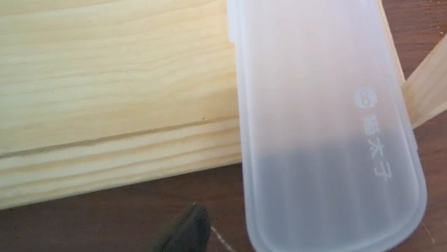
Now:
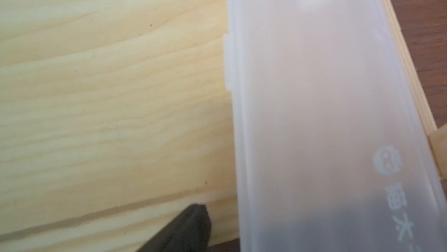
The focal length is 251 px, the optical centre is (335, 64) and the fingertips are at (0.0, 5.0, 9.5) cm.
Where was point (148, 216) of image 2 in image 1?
[154, 141]
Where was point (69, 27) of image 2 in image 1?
out of view
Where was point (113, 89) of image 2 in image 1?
[124, 37]
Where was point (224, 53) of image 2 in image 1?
[227, 10]
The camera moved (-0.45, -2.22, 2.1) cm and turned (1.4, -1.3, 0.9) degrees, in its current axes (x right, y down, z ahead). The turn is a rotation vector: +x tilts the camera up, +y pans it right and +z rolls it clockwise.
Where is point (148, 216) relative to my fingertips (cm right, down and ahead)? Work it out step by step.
Match in image 1: (154, 141)
Lens distortion: small
With the camera's turn undone = (154, 141) rotated by (-1.4, 1.3, -0.9) degrees = (162, 149)
Shift in y = 149 - 216 = -67 px
Pixels from centre = 149 - 64 = 85 px
Depth = (focal length * move down - pixels from centre * move ahead) / shift = (251 * (-2.22) - 85 * 2.1) / (-67) = (-557.22 - 178.5) / (-67) = -735.72 / (-67) = 11.0 cm
Right of the camera ≈ -8.2 cm
Down from the camera ≈ 6.2 cm
Offset = (right, down, depth) - fingertips = (-8.2, 6.2, 11.0) - (0.0, 5.0, 9.5) = (-8.2, 1.2, 1.5) cm
Between the fingers? no
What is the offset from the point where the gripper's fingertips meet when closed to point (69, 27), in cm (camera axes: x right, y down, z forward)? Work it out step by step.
Match in image 1: out of view, so can't triangulate
Depth ≈ 13.5 cm
Right of the camera = (x - centre x) * depth / focal length = (69 - 335) * 13.5 / 251 = -14.3 cm
Down from the camera = (y - centre y) * depth / focal length = (27 - 64) * 13.5 / 251 = -2.0 cm
Offset = (right, down, depth) - fingertips = (-14.3, -2.0, 13.5) - (0.0, 5.0, 9.5) = (-14.3, -7.0, 4.0) cm
Between the fingers? no
